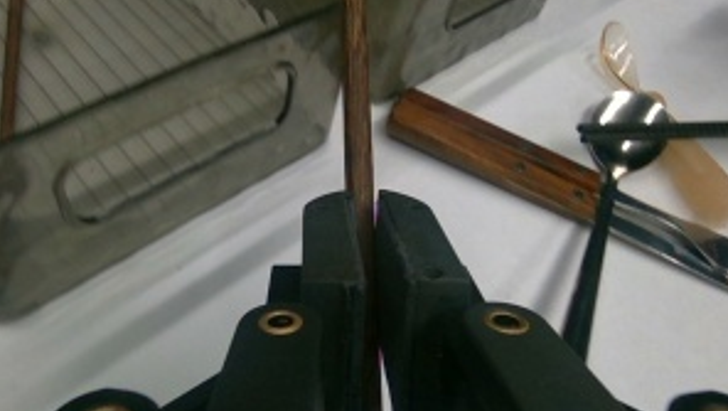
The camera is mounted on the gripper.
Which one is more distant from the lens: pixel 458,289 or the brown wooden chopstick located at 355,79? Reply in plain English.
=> The brown wooden chopstick located at 355,79 is the farther one.
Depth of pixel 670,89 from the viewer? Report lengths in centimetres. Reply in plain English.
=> It's roughly 32.5 centimetres from the lens.
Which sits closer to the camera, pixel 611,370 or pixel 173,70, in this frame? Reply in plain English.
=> That would be pixel 173,70.
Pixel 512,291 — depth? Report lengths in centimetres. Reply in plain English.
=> Roughly 22.0 centimetres from the viewpoint.
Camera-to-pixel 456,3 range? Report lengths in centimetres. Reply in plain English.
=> I'd estimate 24.4 centimetres.
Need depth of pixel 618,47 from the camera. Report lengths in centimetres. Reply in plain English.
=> Somewhere near 33.1 centimetres.
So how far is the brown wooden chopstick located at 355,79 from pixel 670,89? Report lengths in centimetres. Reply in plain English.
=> It's about 28.1 centimetres.
